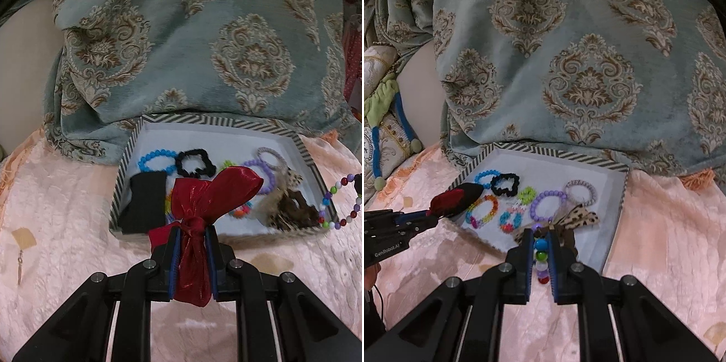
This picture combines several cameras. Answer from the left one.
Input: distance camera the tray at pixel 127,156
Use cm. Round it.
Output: 25 centimeters
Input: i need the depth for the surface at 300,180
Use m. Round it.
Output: 0.24 meters
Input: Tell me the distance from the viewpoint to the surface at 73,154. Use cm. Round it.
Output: 29 centimeters
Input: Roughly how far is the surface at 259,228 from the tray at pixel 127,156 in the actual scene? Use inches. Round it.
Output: 9 inches
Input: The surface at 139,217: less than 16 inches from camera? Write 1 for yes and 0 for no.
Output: 1
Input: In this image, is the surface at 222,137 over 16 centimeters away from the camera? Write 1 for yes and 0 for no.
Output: 1
